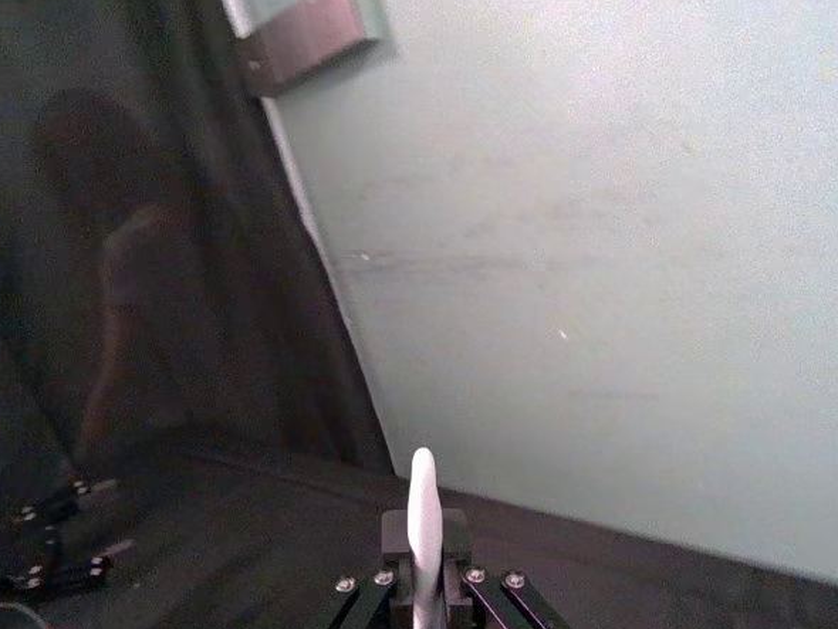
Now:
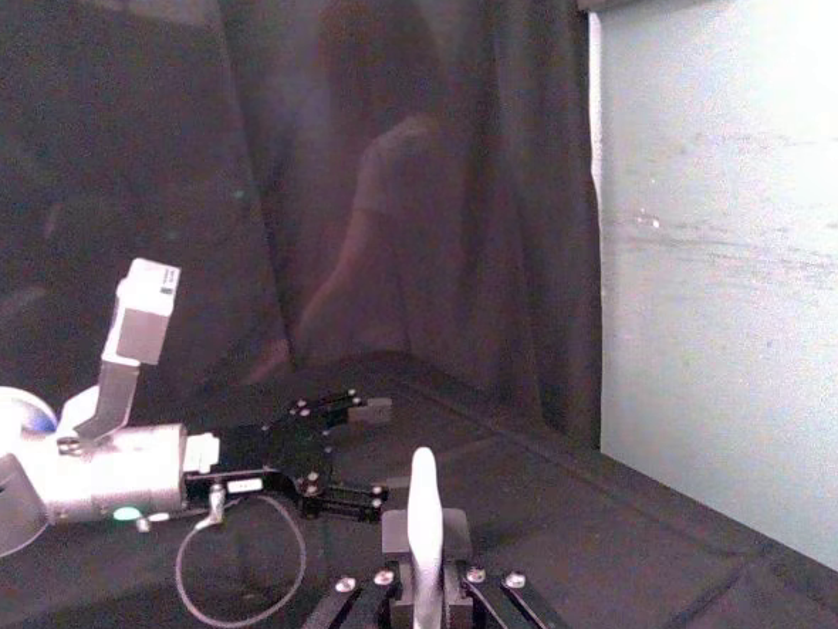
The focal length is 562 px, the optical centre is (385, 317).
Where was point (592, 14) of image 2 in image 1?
[266, 100]
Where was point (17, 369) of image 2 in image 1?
out of view
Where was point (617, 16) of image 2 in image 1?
[284, 99]
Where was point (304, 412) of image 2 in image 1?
[29, 516]
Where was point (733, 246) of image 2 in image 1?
[419, 262]
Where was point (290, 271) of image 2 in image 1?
[49, 382]
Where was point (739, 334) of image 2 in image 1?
[445, 329]
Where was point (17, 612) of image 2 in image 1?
out of view
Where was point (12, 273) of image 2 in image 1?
out of view
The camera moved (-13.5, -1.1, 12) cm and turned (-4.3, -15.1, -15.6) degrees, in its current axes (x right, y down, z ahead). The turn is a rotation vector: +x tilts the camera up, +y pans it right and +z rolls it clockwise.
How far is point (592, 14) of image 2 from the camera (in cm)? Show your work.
Same point in image 1: (266, 100)
Lens distortion: small
Corrected for the turn = (266, 100) rotated by (4.3, 15.1, 15.6) degrees = (483, 47)
Disparity in x = 483 − 592 = -109 px
Pixels from centre = 483 − 385 = 98 px
Depth = (focal length × move right − pixels from centre × move ahead) ÷ disparity = (562 × (-13.5) − 98 × 12) ÷ (-109) = (-7587 − 1176) ÷ (-109) = -8763 ÷ (-109) = 80.4 cm
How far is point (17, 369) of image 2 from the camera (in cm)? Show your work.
Same point in image 1: out of view, so can't triangulate
Estimated depth ≈ 74.2 cm
